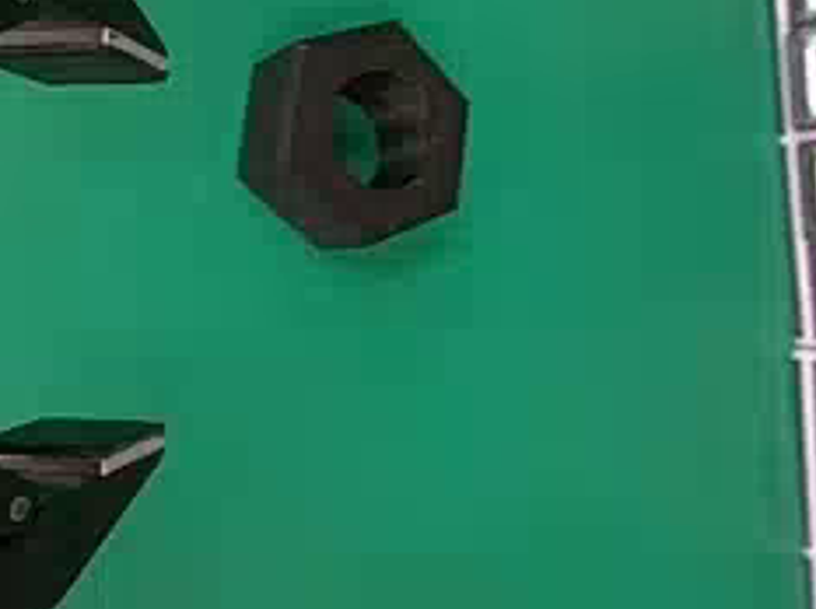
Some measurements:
[INFO] the nut real width: 9.4 cm
[INFO] camera range to the nut: 29.8 cm
